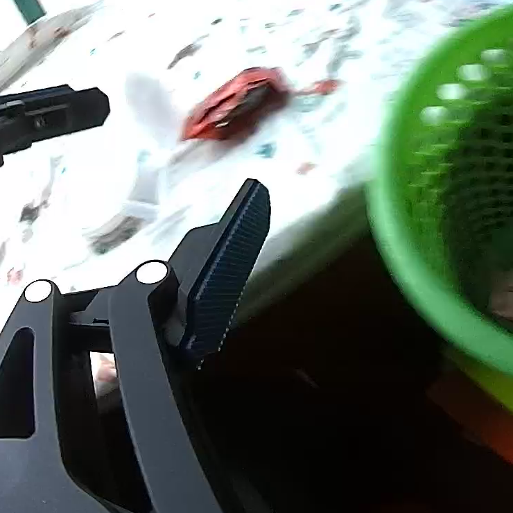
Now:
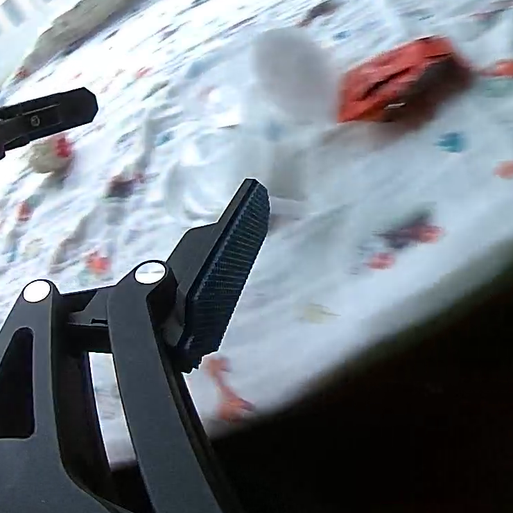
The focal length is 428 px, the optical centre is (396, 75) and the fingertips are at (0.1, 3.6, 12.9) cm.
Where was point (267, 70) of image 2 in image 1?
[132, 105]
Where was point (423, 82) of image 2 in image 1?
[246, 105]
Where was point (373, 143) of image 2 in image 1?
[211, 157]
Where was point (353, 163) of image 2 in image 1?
[195, 176]
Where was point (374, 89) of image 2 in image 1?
[207, 113]
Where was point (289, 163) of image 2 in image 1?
[150, 181]
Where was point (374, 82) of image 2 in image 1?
[208, 107]
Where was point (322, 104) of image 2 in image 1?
[172, 130]
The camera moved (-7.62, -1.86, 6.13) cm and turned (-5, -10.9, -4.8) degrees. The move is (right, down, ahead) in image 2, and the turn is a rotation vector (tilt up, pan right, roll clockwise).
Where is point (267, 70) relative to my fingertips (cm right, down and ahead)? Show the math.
Match in image 1: (132, 105)
Lens distortion: too large to triangulate
Depth by eye ≈ 31.8 cm
Right of the camera ≈ -9.9 cm
Down from the camera ≈ -0.4 cm
Offset = (right, down, depth) - fingertips = (-9.9, -0.4, 31.8) - (0.1, 3.6, 12.9) = (-10.0, -4.0, 18.9) cm
If I closed now, would that point be between the fingertips? no
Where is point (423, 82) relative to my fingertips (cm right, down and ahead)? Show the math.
Match in image 1: (246, 105)
Lens distortion: too large to triangulate
Depth by eye ≈ 29.1 cm
Right of the camera = (x - centre x) * depth / focal length = (423 - 396) * 29.1 / 428 = 1.8 cm
Down from the camera = (y - centre y) * depth / focal length = (82 - 75) * 29.1 / 428 = 0.5 cm
Offset = (right, down, depth) - fingertips = (1.8, 0.5, 29.1) - (0.1, 3.6, 12.9) = (1.7, -3.1, 16.2) cm
If I closed now, would that point be between the fingertips? no
